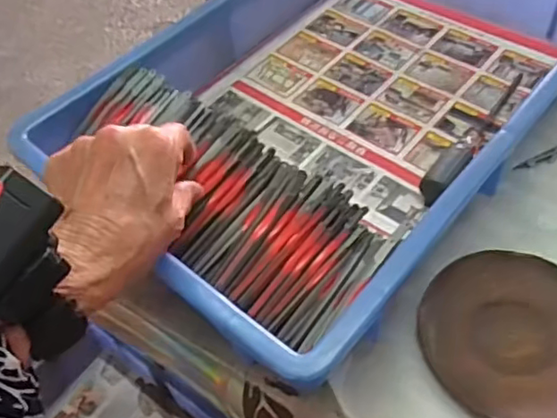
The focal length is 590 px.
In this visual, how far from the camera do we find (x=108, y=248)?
0.293 metres

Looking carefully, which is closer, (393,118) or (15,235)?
(15,235)

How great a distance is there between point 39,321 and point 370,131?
1.027 ft

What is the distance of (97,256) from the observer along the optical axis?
0.954 feet

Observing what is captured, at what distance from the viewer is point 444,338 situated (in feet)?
1.229

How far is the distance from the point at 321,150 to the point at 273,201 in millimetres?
114

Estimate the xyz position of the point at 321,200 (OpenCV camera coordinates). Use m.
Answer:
(0.028, -0.006, 0.387)

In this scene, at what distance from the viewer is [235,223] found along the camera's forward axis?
1.311 ft

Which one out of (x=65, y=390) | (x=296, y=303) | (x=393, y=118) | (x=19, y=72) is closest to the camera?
(x=296, y=303)

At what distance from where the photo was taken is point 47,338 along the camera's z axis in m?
0.278

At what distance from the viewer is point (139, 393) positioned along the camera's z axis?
0.682m

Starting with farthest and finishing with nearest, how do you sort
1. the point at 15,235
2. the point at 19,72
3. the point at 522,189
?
1. the point at 19,72
2. the point at 522,189
3. the point at 15,235

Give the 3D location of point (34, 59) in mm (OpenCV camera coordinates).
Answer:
(-616, -379, 1496)

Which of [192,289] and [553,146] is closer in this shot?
[192,289]

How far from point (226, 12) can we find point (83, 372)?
44.6 cm

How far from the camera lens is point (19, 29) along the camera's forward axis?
157.3 cm

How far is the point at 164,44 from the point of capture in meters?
0.472

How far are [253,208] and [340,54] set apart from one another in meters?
0.234

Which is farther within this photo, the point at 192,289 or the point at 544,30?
the point at 544,30

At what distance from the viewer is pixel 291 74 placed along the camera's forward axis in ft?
1.800

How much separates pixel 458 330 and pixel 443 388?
0.142 feet

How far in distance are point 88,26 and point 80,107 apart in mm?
1248

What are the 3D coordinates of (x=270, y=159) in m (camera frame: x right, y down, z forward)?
(-0.005, -0.035, 0.407)
